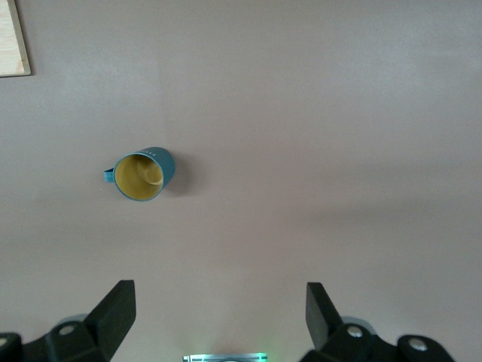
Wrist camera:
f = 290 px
The arm's lateral step to align the jaws with the cup is 18 cm to the left.
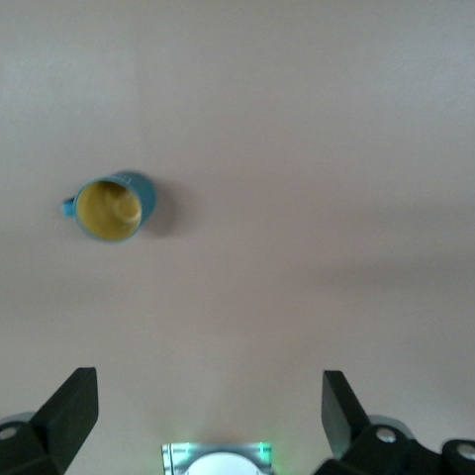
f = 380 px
The arm's lateral step to align the jaws with the cup is 17 cm to the left.
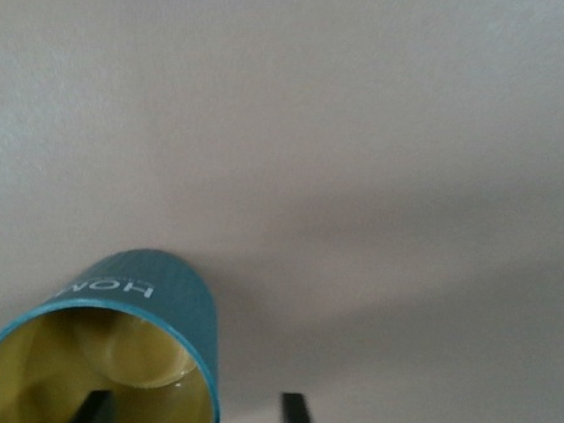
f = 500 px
The arm's lateral step to align the jaws with the cup is 4 cm to the left.
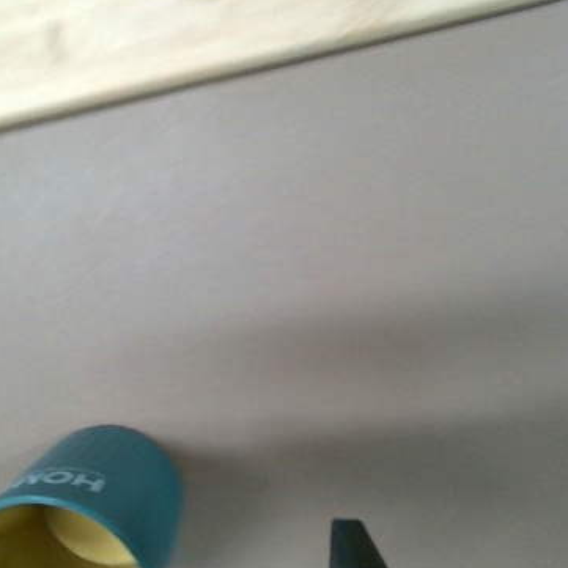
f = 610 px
The arm's lateral step to align the jaws with the dark teal cup is 5 cm to the left.
